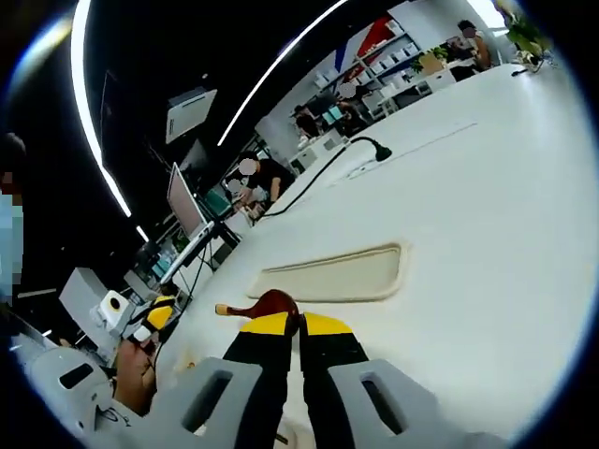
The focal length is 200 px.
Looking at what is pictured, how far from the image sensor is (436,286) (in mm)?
102

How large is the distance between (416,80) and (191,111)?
11.233 ft

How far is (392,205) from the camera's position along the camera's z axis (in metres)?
0.215

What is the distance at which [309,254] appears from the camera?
0.269 m

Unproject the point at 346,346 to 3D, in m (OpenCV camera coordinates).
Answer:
(0.021, 0.052, 0.070)

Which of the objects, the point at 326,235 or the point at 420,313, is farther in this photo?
the point at 326,235

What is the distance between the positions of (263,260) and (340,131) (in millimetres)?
4097

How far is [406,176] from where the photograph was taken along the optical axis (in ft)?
0.793

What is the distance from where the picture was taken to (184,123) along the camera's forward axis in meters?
2.658

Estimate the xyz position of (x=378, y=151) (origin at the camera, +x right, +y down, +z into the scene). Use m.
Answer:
(0.163, -0.146, 0.352)

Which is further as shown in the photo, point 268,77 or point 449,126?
point 268,77

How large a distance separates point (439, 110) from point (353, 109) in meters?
4.074

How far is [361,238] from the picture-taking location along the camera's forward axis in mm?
212

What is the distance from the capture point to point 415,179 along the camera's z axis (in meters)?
0.219

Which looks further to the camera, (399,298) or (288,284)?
(288,284)

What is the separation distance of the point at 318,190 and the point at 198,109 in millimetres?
3319

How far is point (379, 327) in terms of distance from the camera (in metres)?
0.111
